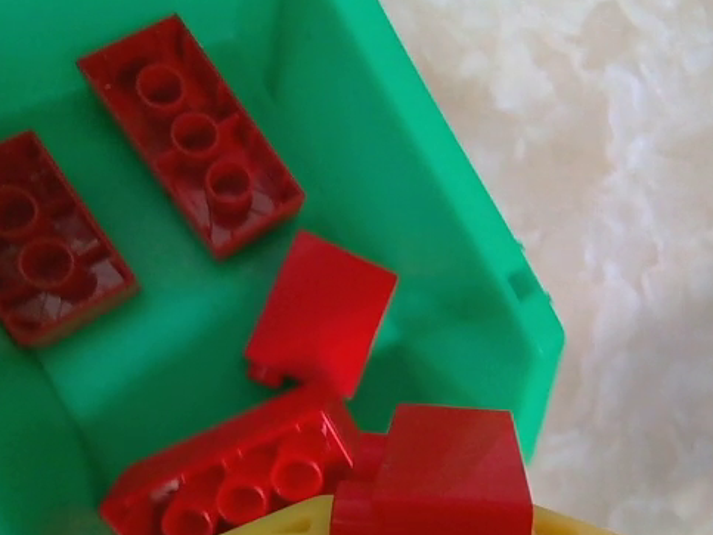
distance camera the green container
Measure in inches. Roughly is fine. I'd say 6 inches.
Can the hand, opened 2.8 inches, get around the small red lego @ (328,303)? Yes
